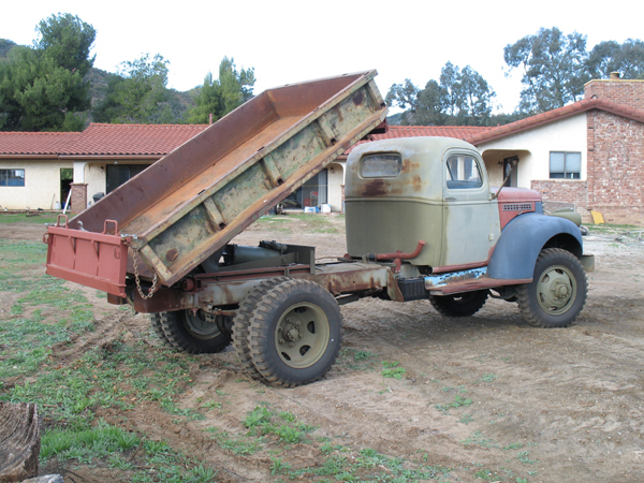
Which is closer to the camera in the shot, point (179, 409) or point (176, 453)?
point (176, 453)

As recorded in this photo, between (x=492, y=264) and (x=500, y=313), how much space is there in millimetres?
1881

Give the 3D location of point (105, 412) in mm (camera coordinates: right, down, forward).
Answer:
(-1685, 1334, 4520)

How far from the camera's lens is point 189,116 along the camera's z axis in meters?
40.4

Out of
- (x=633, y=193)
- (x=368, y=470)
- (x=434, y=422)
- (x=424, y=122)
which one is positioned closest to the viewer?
(x=368, y=470)

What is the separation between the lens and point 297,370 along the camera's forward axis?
529 centimetres

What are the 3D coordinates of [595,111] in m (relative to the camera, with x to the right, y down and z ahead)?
(10.16, -4.85, 21.58)

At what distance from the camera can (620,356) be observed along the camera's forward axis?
602 cm

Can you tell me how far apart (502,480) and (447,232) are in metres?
3.34

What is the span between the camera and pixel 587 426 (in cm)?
429

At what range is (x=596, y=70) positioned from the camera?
2185 inches

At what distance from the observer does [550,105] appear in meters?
51.2

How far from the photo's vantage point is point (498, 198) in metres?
7.06

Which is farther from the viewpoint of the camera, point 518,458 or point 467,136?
point 467,136

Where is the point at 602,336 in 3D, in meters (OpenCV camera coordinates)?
(3.33, 1.13, 6.88)

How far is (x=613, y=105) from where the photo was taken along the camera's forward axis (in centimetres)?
2120

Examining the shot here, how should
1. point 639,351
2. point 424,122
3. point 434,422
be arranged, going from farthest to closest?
point 424,122, point 639,351, point 434,422

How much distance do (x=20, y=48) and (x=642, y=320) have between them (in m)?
41.8

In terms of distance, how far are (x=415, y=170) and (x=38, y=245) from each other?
12.9 metres

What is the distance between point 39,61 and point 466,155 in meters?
37.3

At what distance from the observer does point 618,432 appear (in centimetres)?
419

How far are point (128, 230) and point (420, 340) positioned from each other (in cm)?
362

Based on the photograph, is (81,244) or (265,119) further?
(265,119)
